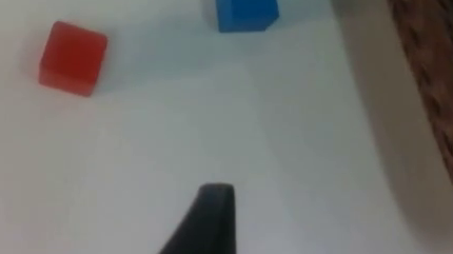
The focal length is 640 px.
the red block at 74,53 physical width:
1.1 in
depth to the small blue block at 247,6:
14.7 in
